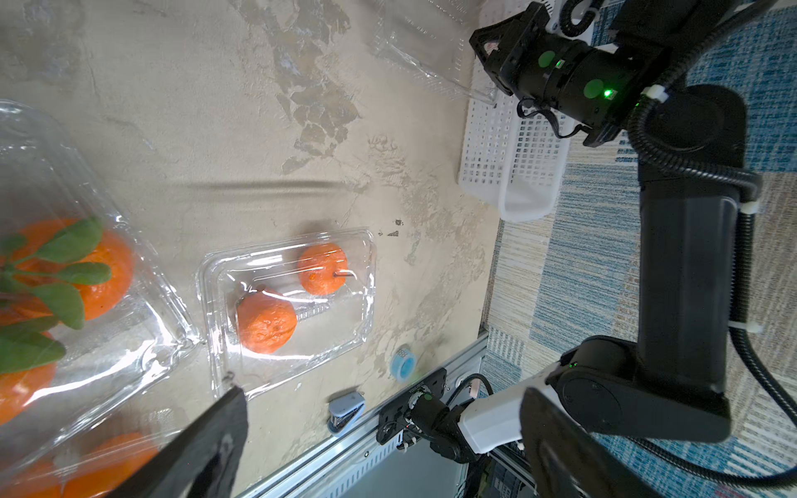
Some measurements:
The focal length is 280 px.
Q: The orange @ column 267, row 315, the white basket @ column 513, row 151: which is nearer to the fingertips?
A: the orange
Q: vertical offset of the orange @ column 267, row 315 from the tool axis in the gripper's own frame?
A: down by 3.6 inches
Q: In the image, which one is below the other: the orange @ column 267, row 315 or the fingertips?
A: the fingertips
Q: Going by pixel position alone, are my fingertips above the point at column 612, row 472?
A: yes
